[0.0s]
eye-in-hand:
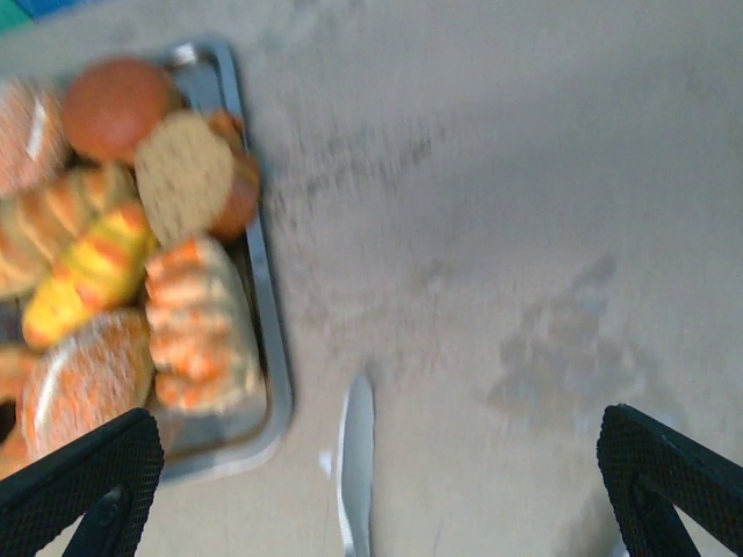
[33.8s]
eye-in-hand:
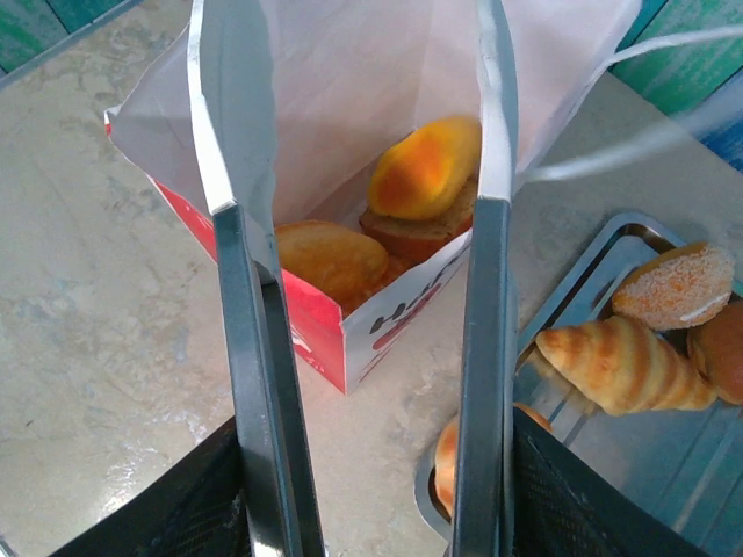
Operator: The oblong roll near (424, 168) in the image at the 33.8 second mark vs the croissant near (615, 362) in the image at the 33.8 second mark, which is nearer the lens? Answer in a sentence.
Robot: The oblong roll is nearer.
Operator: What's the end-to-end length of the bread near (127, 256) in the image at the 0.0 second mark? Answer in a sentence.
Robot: I'd put the bread near (127, 256) in the image at the 0.0 second mark at 0.118 metres.
